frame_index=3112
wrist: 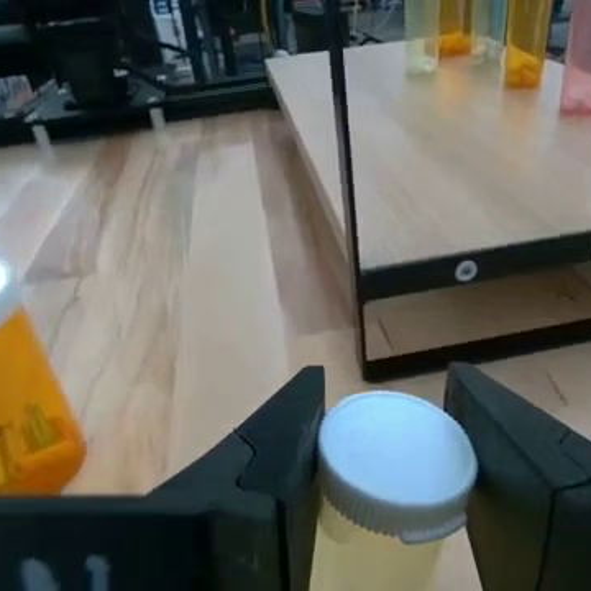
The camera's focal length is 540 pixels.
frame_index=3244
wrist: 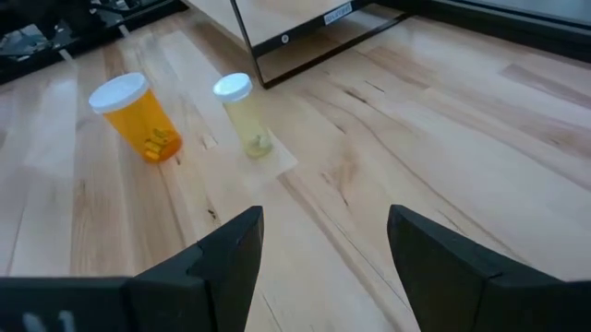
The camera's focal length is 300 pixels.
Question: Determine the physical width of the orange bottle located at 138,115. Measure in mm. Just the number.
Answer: 39

